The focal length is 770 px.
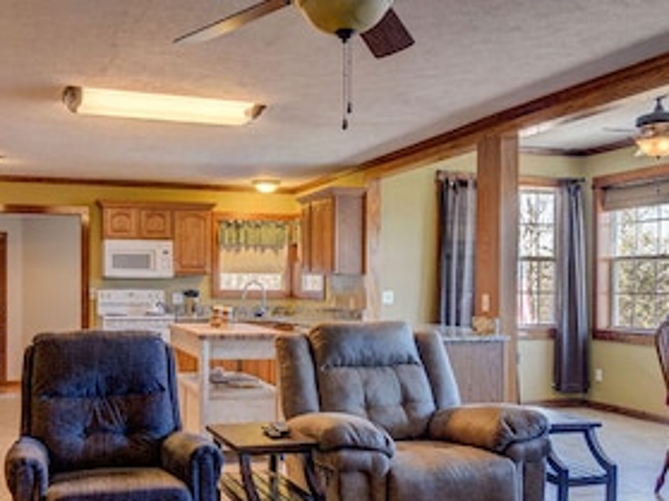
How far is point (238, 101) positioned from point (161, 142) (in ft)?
4.34

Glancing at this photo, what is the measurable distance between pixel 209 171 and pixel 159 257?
1.12 meters

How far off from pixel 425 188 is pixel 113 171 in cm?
314

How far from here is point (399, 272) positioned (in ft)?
25.4

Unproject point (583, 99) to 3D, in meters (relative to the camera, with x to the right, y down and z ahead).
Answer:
(1.48, -0.90, 5.00)

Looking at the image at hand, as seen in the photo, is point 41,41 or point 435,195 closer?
point 41,41

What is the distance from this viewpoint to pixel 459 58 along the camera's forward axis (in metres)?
4.40

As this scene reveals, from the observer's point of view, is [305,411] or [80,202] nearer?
[305,411]

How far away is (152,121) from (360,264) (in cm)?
295

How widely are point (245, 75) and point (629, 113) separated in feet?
10.7

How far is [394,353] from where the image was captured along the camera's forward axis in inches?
147

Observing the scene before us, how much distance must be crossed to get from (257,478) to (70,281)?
6838 mm

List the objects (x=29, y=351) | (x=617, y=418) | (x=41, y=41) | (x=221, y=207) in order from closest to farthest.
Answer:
(x=29, y=351) → (x=41, y=41) → (x=617, y=418) → (x=221, y=207)

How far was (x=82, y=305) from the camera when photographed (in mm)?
8081

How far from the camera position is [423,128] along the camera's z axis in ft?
20.3

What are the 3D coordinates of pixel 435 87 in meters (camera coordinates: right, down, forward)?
(0.60, -0.99, 4.99)

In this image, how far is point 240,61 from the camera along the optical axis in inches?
171

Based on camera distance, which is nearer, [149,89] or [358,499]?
[358,499]

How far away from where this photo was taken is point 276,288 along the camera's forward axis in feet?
29.3

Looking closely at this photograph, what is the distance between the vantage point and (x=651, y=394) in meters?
7.22

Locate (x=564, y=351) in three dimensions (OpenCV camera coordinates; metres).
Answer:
(2.25, 1.02, 7.93)

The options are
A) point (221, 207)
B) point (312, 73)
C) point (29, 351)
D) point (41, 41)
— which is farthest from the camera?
point (221, 207)

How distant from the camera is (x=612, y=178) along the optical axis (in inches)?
308
